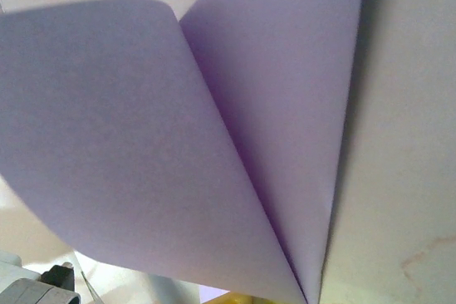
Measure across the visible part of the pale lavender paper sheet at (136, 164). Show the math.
True span ≈ 4.1 cm
Edges: (35, 212), (223, 125)
Span in pixels = √((223 - 35)² + (212 - 125)²) = 207 px
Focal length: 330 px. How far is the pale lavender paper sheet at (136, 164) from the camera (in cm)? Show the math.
Depth = focal length · true span / span in pixels = 330 · 4.1 / 207 = 6.5 cm
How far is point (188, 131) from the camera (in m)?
0.064
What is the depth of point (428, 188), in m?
0.045
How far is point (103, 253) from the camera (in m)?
0.070
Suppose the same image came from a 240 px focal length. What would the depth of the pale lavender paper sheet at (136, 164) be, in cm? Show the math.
Depth = focal length · true span / span in pixels = 240 · 4.1 / 207 = 4.8 cm
